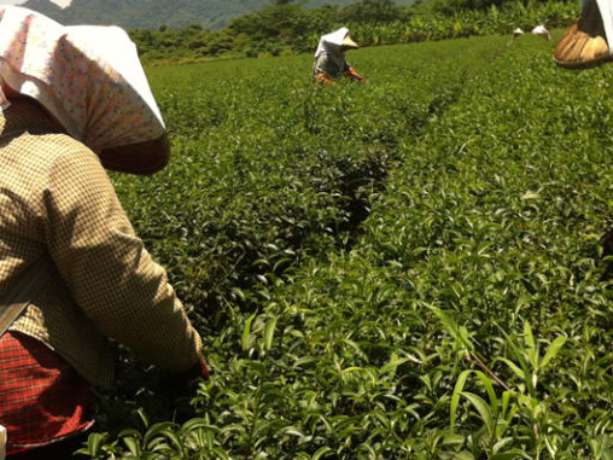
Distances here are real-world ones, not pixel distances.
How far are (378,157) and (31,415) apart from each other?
5.22 meters

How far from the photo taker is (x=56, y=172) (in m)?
2.07

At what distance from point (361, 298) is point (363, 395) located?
0.84 metres

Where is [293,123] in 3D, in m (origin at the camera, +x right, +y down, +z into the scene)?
(-0.16, -1.29, 7.83)

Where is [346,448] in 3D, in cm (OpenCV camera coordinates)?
(11, 62, 195)

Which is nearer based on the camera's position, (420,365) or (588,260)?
(420,365)

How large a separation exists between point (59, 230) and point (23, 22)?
727mm

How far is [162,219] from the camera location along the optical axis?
429cm

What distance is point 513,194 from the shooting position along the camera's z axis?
417cm

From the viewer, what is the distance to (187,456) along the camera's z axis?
1.85 m

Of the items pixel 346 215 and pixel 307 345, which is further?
pixel 346 215

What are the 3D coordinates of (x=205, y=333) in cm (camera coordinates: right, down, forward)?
(-55, 56, 365)

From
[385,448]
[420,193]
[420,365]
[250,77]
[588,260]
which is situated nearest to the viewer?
[385,448]

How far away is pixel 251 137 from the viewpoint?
270 inches

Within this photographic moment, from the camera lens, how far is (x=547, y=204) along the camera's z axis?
4.00 m

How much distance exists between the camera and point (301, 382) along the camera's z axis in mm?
2168

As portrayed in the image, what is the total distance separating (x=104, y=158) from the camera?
274 centimetres

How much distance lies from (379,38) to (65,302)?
52.4 m

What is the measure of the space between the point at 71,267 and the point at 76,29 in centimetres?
98

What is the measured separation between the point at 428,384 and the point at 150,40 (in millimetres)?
80768

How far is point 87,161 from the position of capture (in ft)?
7.02

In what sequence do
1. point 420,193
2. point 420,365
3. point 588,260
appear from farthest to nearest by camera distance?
1. point 420,193
2. point 588,260
3. point 420,365

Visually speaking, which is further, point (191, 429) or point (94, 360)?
point (94, 360)
